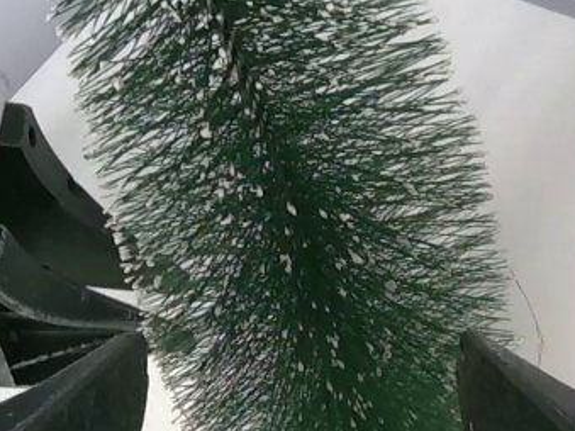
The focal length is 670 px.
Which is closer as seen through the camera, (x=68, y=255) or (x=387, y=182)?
(x=387, y=182)

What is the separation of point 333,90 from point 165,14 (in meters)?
0.041

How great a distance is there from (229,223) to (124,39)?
47 millimetres

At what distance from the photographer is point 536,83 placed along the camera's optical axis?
493 mm

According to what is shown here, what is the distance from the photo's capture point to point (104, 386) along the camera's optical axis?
0.120 m

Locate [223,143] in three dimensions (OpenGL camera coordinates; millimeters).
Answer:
(-15, 16, -157)

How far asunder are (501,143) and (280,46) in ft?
1.169

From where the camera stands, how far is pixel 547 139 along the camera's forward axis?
1.536 feet

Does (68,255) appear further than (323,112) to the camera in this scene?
Yes

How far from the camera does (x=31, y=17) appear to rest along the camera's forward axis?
26.64 inches

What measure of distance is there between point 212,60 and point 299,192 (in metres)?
0.037

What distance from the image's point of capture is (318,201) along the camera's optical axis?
16.6 cm

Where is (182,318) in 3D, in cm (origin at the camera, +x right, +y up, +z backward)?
(-2.8, -2.7, -17.5)

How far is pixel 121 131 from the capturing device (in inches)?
6.10

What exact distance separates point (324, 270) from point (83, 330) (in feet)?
0.427

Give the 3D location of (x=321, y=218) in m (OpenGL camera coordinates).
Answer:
(0.008, -0.001, -0.167)

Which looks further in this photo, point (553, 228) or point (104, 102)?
point (553, 228)

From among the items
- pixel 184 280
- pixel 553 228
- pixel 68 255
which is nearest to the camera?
pixel 184 280

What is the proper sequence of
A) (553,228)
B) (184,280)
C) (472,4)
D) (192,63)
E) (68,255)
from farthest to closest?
(472,4) > (553,228) > (68,255) > (184,280) > (192,63)

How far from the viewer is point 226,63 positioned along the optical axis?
15.1 centimetres

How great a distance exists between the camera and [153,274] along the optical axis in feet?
0.559

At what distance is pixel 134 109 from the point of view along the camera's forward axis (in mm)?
153

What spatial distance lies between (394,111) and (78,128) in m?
0.489
